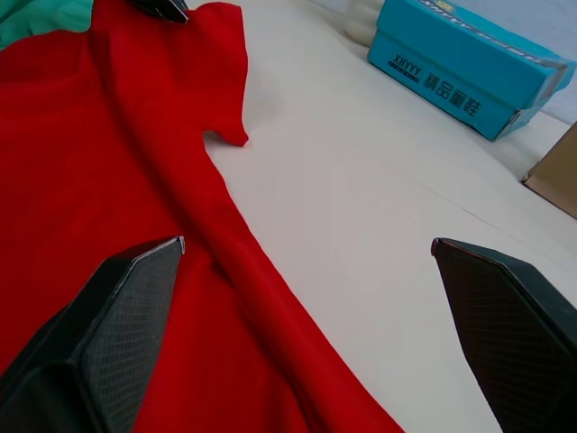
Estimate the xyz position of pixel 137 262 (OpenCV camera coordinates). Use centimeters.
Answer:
(-3.2, 1.0, 7.4)

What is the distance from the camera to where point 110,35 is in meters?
0.28

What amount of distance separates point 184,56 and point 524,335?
307mm

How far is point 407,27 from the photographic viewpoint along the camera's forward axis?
483 millimetres

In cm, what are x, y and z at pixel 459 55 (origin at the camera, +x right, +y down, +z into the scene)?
(22.1, -20.5, 45.3)

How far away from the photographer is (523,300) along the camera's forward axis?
65 millimetres

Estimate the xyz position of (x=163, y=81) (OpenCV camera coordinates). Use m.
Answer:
(-0.103, -0.109, 0.289)

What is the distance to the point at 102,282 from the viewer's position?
6.7cm

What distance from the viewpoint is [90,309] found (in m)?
0.06

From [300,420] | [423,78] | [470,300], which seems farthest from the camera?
[423,78]

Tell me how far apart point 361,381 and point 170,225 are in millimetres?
142

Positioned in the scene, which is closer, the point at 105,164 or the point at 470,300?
the point at 470,300

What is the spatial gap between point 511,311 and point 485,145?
1.437 ft

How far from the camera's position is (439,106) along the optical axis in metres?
0.49

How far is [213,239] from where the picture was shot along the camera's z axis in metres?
0.21

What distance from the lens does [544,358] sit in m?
0.06

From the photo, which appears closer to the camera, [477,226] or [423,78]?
[477,226]

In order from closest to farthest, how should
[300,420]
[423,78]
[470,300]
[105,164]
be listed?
1. [470,300]
2. [300,420]
3. [105,164]
4. [423,78]

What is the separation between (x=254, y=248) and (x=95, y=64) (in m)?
0.22

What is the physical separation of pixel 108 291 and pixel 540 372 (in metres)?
0.08

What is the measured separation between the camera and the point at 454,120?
1.563ft

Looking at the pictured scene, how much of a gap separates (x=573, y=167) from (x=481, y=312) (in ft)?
1.28
